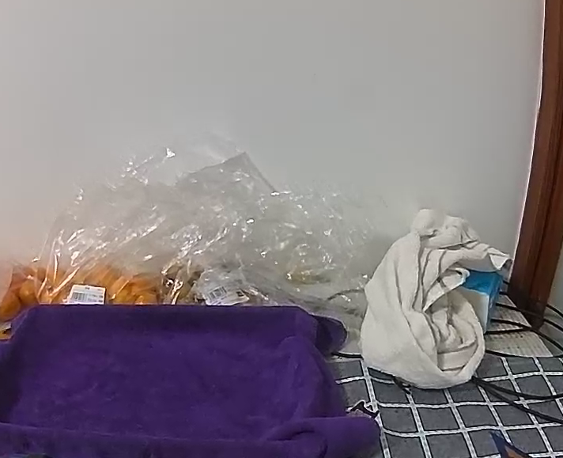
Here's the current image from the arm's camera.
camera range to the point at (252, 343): 53 centimetres
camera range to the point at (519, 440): 39 centimetres
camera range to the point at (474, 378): 48 centimetres
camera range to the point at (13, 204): 65 centimetres
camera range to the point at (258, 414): 42 centimetres
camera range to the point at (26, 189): 64 centimetres
